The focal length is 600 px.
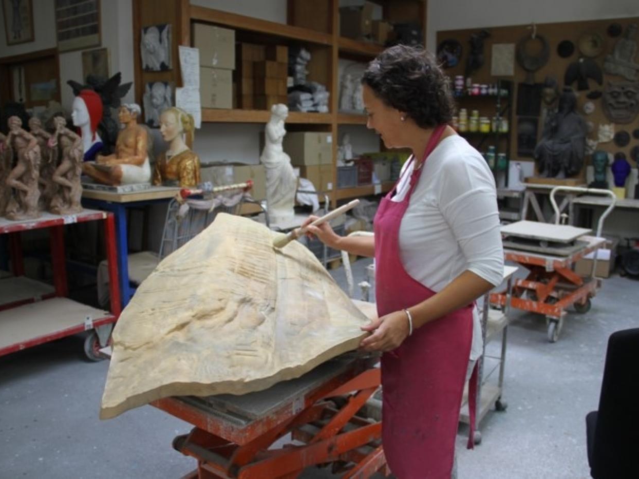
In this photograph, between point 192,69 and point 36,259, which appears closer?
point 192,69

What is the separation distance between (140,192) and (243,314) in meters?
2.52

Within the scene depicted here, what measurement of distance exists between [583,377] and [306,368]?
8.80 feet

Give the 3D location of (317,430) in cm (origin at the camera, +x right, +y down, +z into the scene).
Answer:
(-1, 71, 222)

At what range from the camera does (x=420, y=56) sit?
1465mm

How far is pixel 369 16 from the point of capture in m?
6.53

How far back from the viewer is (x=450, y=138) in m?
1.48

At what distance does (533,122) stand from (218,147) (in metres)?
3.67

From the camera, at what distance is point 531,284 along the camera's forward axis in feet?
13.4

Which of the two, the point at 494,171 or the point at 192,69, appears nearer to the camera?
the point at 192,69

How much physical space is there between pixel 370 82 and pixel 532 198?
528cm

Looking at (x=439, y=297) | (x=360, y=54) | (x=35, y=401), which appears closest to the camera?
(x=439, y=297)

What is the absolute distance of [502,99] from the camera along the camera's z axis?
22.7 ft

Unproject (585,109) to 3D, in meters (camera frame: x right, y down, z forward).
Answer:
(2.92, -1.43, 6.51)

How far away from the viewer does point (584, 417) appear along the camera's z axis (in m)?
3.01

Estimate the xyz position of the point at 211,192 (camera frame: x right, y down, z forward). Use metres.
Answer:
(-0.66, -0.29, 3.71)

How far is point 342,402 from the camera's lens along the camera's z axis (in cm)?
236

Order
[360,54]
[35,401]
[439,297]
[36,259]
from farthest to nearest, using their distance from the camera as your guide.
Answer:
[360,54]
[36,259]
[35,401]
[439,297]

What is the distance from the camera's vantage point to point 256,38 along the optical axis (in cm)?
555

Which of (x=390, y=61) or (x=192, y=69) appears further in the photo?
(x=192, y=69)

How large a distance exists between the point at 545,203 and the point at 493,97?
1382 millimetres

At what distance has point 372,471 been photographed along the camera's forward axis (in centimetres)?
207

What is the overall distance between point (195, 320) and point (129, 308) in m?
0.27
